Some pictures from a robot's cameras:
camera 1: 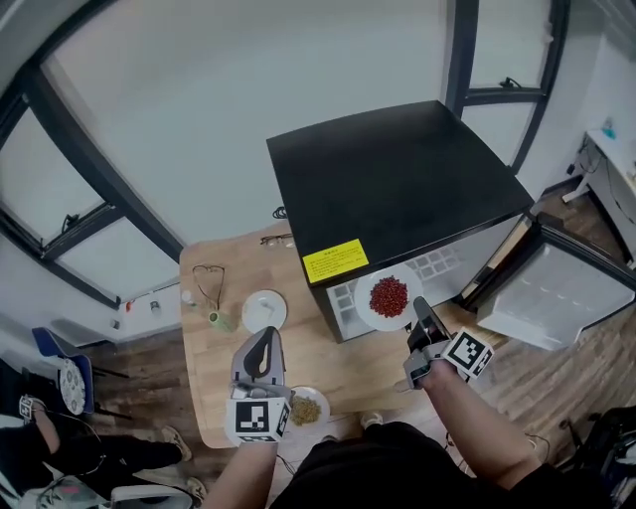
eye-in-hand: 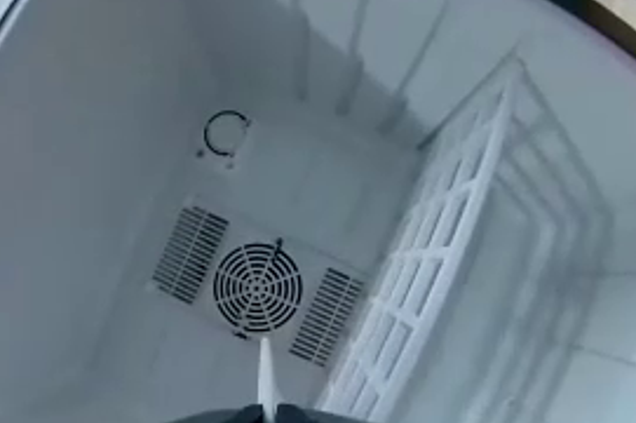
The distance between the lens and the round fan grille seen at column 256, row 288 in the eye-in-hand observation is 0.321 metres.
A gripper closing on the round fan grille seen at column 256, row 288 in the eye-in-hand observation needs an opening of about 0.080 metres.
